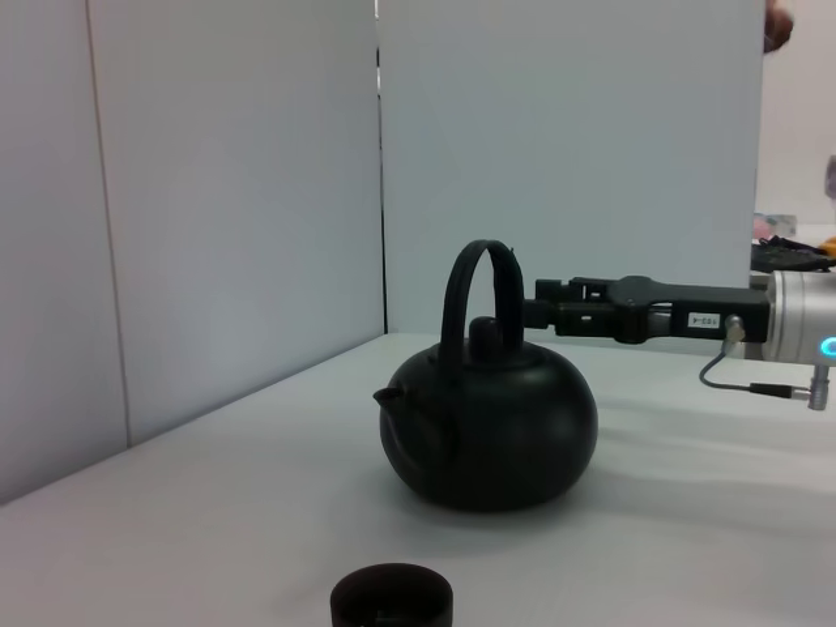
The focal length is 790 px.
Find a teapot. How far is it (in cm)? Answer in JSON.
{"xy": [489, 417], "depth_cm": 44.9}
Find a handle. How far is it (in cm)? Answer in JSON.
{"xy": [510, 294], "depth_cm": 51.5}
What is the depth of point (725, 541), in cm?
43.7
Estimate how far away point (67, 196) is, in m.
0.55
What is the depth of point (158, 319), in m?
0.64
